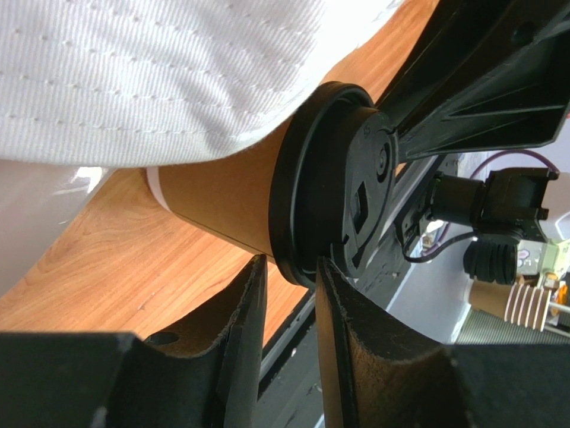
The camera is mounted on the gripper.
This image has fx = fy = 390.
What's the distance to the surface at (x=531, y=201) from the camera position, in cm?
42.4 centimetres.
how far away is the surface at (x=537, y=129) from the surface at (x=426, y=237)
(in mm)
395 millimetres.
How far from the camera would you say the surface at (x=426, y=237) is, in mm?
555 millimetres.
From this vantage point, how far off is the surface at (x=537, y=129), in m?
0.177 metres.
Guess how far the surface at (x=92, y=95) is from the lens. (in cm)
6.6 centimetres.
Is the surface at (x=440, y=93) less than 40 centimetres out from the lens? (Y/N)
Y.
